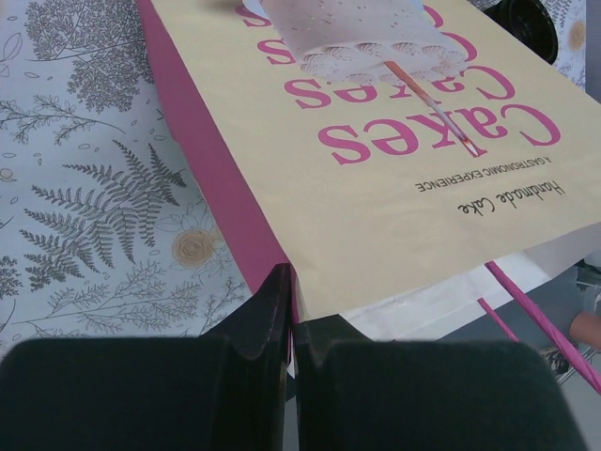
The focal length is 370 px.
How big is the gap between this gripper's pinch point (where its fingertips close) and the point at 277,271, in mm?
17

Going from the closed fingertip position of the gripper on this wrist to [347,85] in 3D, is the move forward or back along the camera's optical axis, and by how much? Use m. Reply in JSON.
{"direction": "forward", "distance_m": 0.043}

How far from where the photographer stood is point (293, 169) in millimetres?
154

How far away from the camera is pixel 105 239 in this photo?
1.064 feet

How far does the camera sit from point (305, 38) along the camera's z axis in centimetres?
20.8

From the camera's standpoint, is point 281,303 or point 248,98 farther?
point 248,98

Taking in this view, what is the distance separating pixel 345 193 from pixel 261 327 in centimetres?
8.2

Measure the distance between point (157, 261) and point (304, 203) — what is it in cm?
24.8

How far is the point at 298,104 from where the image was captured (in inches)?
6.95

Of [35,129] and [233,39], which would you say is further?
[35,129]

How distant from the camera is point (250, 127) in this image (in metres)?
0.163

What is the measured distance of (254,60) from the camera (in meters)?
0.190

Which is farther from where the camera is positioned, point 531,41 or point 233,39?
point 531,41

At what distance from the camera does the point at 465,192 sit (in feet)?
0.553

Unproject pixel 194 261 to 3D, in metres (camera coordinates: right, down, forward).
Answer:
(-0.098, 0.033, 0.367)

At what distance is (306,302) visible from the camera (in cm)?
10.0

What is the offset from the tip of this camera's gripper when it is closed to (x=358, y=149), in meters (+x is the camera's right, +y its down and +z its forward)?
(0.031, -0.054, 0.019)

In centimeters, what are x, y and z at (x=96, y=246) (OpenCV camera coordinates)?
(-17.4, 1.6, 32.2)

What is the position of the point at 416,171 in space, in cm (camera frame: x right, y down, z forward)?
(5.7, -2.6, 16.8)

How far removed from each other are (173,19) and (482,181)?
18.3cm

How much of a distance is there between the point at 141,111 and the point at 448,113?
0.795 feet

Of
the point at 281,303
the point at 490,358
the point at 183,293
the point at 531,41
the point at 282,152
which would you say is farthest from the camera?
the point at 531,41

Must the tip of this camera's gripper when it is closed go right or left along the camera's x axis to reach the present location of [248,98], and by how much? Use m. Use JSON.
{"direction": "left", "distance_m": 0.020}

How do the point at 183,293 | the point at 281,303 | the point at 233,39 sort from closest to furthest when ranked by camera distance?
the point at 281,303
the point at 233,39
the point at 183,293

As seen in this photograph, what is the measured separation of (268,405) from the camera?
5.4 cm

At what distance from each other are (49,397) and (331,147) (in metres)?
0.149

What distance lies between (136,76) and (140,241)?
0.143m
